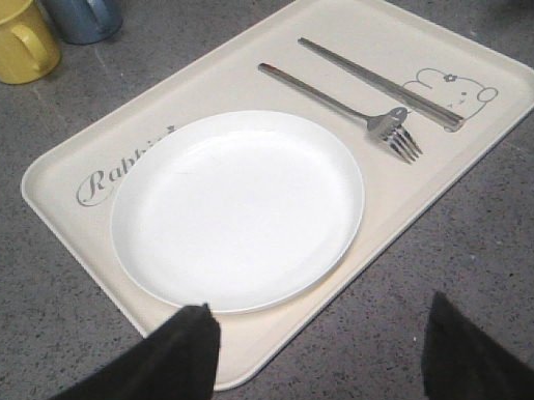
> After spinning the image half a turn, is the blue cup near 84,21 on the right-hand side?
yes
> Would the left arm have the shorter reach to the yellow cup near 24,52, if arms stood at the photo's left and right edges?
yes
